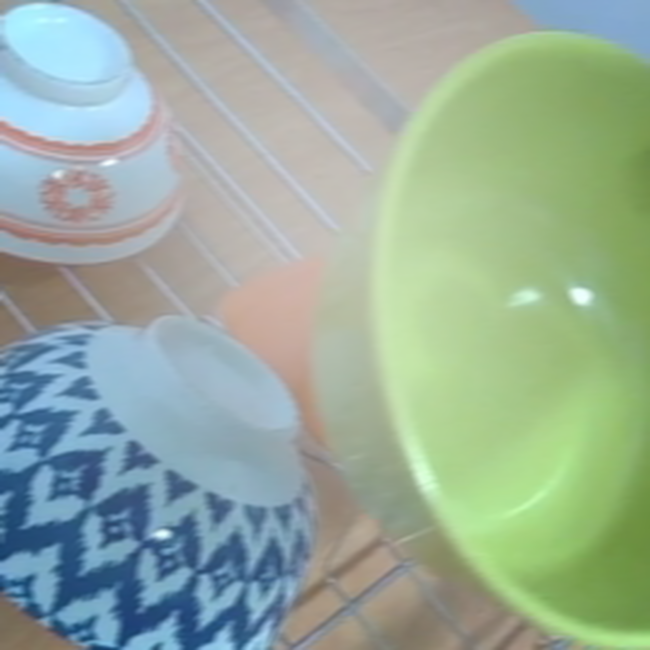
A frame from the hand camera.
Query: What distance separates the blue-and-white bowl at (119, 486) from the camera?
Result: 22.4 cm
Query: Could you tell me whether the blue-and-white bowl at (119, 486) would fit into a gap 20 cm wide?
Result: yes
